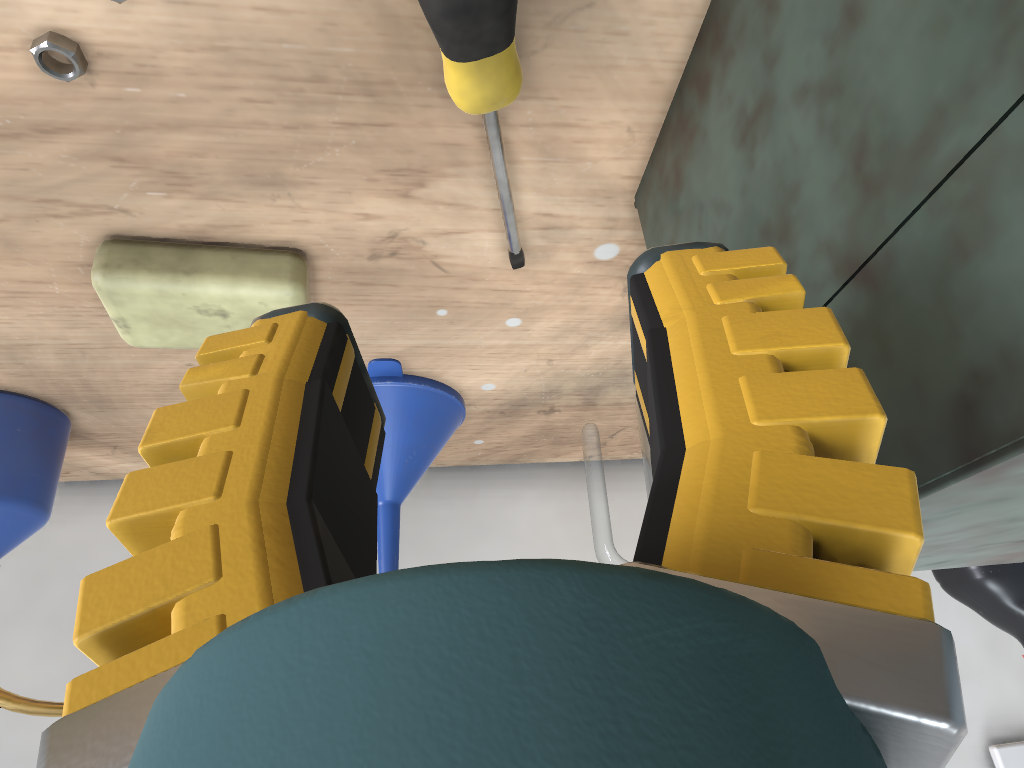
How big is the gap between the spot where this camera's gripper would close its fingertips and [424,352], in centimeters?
29.3

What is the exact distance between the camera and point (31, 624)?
49.1cm

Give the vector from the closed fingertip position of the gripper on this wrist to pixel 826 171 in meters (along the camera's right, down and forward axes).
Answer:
(0.080, -0.051, 0.041)

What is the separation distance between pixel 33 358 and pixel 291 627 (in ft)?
1.366

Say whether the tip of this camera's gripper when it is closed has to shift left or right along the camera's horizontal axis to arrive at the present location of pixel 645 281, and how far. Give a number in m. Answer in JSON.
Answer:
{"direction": "right", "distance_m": 0.025}

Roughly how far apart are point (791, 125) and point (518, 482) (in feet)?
1.518

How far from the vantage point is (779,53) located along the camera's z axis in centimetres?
17.8

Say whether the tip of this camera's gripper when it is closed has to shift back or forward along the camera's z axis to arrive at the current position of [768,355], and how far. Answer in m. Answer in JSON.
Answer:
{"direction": "back", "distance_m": 0.033}

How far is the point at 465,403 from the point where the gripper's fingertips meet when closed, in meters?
0.361

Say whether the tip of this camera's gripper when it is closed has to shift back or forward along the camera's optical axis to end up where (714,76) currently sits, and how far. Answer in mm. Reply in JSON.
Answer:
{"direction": "forward", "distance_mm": 97}

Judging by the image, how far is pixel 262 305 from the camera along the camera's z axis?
29.9 cm

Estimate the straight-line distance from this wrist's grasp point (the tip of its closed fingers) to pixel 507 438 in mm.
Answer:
431

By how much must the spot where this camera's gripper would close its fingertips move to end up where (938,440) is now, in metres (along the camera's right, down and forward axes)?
(0.087, 0.012, 0.009)

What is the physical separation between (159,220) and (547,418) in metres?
0.313

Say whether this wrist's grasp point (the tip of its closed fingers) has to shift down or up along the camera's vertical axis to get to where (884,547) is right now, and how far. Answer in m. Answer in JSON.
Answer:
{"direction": "down", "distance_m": 0.017}

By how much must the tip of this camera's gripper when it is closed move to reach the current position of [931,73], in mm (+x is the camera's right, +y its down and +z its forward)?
(85, -60, 8)

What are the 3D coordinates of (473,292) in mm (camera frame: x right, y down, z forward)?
(-21, -50, 354)

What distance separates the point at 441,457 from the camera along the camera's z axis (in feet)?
1.874

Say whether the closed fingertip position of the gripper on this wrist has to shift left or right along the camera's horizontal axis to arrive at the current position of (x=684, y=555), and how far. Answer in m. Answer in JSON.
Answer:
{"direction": "right", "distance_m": 0.020}

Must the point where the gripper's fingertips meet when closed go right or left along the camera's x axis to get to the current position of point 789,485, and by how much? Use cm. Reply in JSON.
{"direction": "right", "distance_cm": 3.2}
